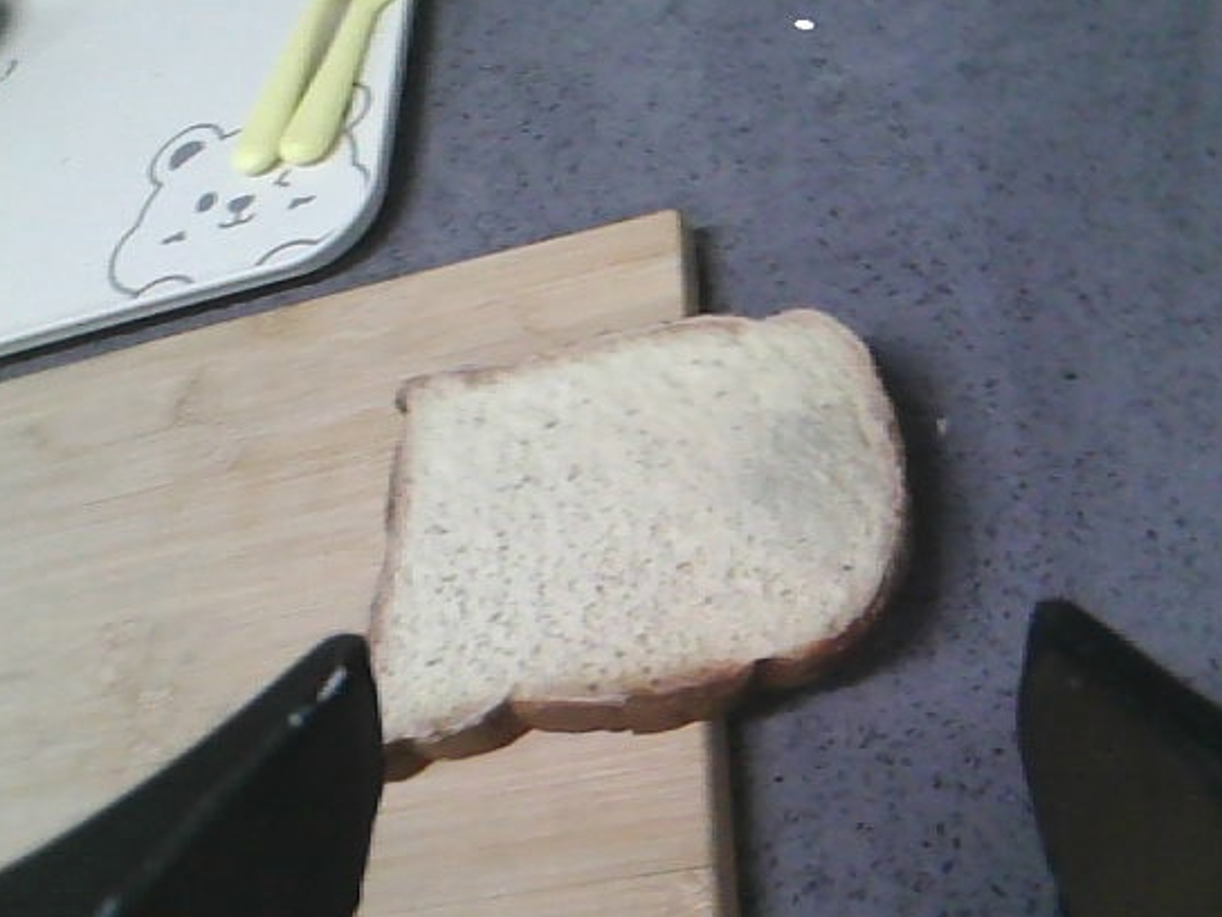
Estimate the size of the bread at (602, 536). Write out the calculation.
Physical span ≈ 13.5 cm
Endpoints: (383, 574), (904, 484)
Span in pixels = √((904 - 383)² + (574 - 484)²) = 529 px
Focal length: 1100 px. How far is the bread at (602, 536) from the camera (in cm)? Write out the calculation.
Depth = focal length · physical span / span in pixels = 1100 · 13.5 / 529 = 28.1 cm
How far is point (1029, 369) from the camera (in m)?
0.301
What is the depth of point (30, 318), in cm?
44.6
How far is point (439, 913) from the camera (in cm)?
25.3
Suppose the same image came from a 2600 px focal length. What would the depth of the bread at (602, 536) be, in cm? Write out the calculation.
Depth = focal length · physical span / span in pixels = 2600 · 13.5 / 529 = 66.4 cm
